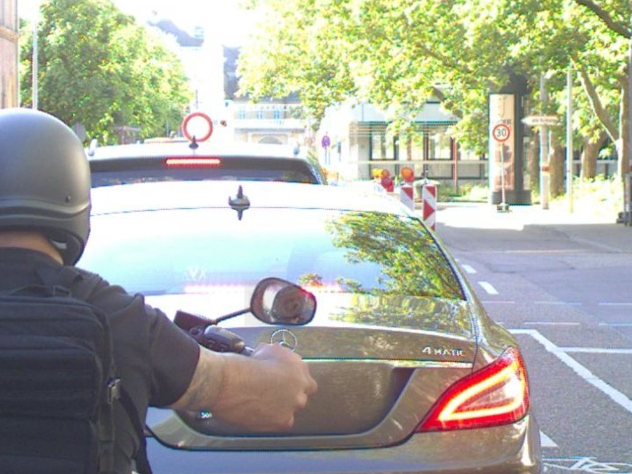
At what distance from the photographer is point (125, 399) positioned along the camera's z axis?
492 centimetres

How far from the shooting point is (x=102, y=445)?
4.88 metres

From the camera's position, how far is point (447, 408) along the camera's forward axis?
9281 mm

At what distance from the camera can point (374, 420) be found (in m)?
9.20

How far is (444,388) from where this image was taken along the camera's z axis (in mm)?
9270

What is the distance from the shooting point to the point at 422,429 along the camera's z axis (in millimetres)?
9204

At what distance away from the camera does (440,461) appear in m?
9.16

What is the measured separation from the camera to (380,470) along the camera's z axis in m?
9.20

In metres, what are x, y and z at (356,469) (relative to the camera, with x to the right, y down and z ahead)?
(0.12, 0.69, 9.07)

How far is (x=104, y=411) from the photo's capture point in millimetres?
4849
